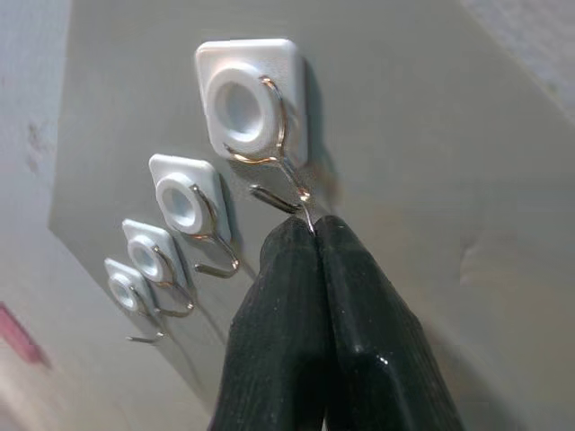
| the spot at (152, 109) camera depth | 0.15 m |
| nearer the camera, the spot at (72, 51) or the spot at (166, 78) | the spot at (166, 78) |
| the spot at (513, 40) observed depth | 0.08 m |
| the spot at (458, 274) depth estimate | 0.11 m |
